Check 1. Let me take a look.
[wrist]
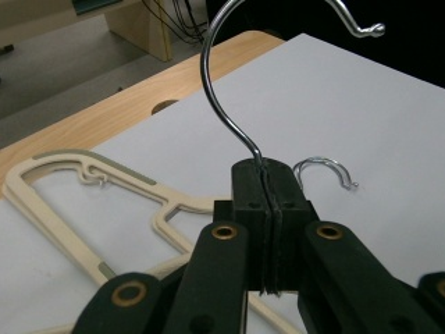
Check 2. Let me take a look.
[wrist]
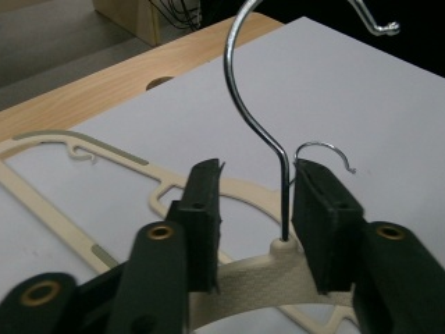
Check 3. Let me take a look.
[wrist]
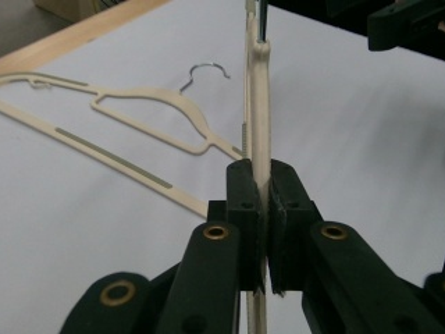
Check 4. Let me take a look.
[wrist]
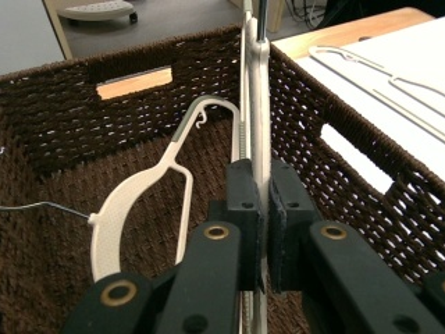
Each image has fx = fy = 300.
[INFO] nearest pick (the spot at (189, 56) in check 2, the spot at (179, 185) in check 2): spot at (179, 185) in check 2
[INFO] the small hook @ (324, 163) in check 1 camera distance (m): 0.285
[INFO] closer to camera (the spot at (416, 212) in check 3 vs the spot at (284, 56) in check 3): spot at (416, 212) in check 3
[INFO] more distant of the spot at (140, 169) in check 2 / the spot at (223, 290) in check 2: spot at (140, 169) in check 2
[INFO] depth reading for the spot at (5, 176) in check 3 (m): 0.288
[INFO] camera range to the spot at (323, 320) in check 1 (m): 0.069
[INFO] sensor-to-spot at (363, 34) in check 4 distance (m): 0.630
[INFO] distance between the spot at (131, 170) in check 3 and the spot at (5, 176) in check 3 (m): 0.118
